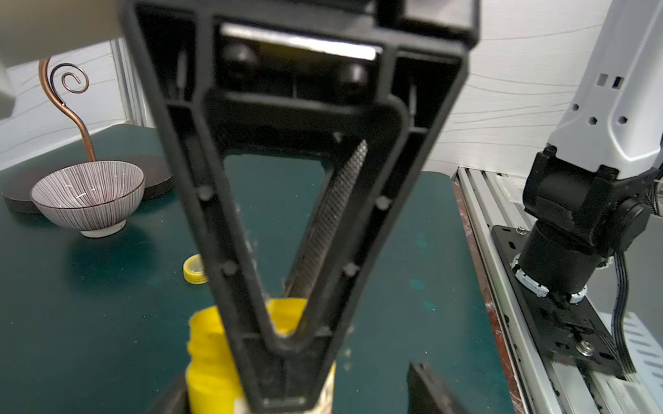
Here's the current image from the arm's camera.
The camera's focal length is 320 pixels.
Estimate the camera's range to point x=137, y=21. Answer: The depth is 5.3 cm.
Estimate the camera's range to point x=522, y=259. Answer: The depth is 36.1 cm.
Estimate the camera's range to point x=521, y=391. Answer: The depth is 27.1 cm.
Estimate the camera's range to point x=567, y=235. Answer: The depth is 31.4 cm.
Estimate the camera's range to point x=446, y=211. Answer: The depth is 49.6 cm.
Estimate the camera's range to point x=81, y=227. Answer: The depth is 32.8 cm.
